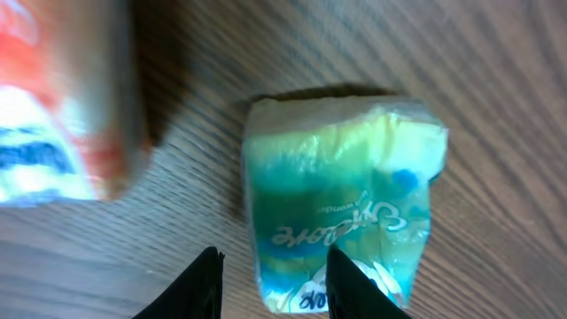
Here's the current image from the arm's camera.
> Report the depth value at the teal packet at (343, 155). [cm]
7.7 cm.
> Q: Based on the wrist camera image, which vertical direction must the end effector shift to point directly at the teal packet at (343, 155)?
Up.
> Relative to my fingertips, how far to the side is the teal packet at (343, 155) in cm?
1.7 cm to the right.
